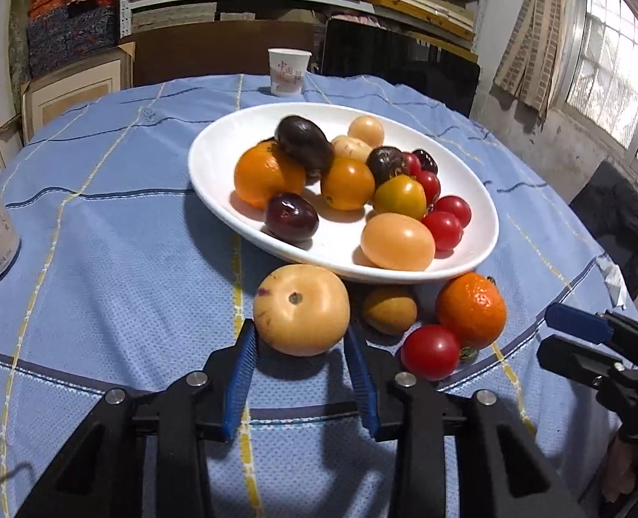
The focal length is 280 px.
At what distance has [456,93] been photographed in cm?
127.4

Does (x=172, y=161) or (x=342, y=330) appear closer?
(x=342, y=330)

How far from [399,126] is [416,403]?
301mm

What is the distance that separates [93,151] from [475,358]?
1.378 ft

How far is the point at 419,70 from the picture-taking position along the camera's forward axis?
113.1cm

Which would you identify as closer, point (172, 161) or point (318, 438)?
point (318, 438)

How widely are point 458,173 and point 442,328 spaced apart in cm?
18.7

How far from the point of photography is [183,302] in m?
0.137

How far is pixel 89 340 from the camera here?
10.6 centimetres

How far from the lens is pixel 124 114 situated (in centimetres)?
30.8

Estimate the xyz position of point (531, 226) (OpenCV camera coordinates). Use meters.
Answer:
(0.264, -0.040, 0.265)

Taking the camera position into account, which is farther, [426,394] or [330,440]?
[330,440]

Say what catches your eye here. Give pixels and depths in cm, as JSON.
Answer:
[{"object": "cloth", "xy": [123, 255], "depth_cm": 14.5}, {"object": "pale fruit", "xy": [301, 314], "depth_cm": 10.6}]

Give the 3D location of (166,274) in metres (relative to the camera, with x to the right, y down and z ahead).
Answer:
(-0.090, 0.009, 0.146)

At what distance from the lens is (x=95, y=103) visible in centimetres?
34.6

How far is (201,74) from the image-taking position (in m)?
0.939

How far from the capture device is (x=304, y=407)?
114mm

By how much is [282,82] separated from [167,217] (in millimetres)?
343
